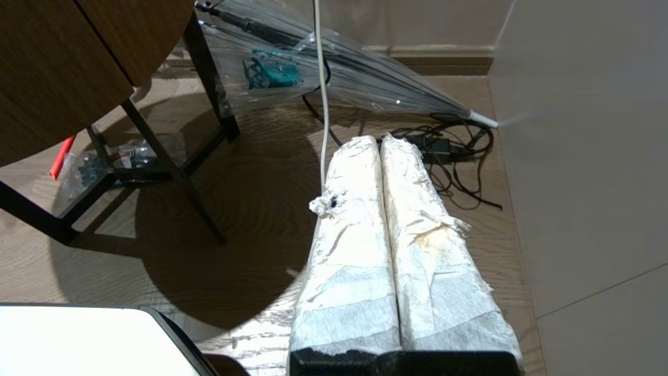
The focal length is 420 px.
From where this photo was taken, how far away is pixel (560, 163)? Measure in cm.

55

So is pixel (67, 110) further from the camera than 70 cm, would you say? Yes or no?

No.

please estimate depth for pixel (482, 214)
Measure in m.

0.75

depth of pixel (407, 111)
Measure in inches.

33

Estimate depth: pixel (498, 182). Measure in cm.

77

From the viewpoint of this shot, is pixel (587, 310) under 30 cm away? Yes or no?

No.

